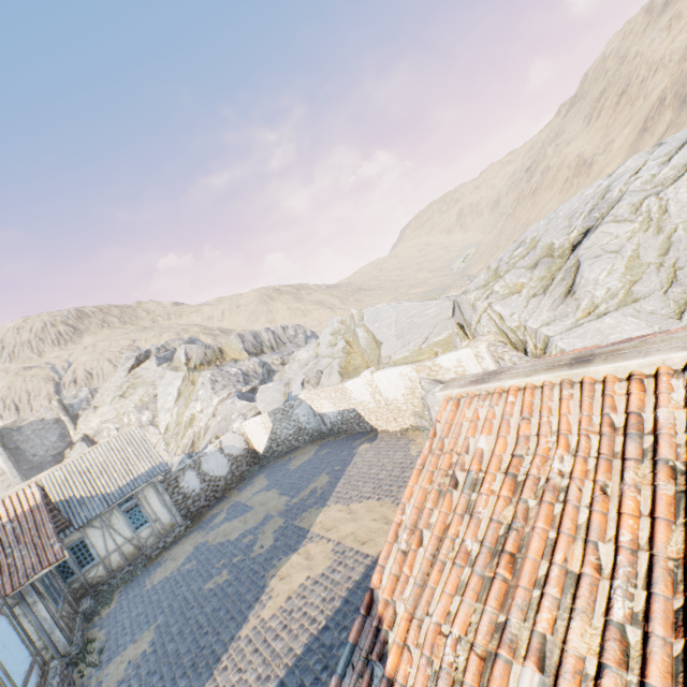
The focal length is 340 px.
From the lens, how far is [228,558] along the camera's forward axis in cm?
1341

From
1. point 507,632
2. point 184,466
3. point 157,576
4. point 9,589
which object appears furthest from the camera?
point 184,466

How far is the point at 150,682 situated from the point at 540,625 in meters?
12.0

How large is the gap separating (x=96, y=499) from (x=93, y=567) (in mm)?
3024

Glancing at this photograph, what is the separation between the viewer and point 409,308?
2166 cm

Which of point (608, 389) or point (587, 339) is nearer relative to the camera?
point (608, 389)

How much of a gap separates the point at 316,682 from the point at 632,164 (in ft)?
62.7

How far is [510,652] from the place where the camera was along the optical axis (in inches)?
87.0

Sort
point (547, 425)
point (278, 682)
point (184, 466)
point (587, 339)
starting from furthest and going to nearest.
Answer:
point (184, 466), point (587, 339), point (278, 682), point (547, 425)

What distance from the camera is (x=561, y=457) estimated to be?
2883 mm

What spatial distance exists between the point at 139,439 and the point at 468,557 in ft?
70.8

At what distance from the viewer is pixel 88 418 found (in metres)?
44.9

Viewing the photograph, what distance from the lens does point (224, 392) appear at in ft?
107

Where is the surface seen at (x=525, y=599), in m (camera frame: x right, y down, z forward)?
(1.25, 1.76, 2.36)

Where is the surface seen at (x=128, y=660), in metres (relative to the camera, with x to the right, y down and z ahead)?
(-6.63, 9.77, 10.58)

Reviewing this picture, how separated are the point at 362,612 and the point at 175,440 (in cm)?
4092

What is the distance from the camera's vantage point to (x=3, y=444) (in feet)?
132

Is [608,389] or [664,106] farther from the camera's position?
[664,106]

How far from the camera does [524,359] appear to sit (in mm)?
8820

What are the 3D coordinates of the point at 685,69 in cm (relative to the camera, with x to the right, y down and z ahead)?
(4121, -3306, 4141)

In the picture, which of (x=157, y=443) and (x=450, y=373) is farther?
(x=157, y=443)

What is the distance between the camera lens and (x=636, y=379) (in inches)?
115

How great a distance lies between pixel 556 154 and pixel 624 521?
99188 mm
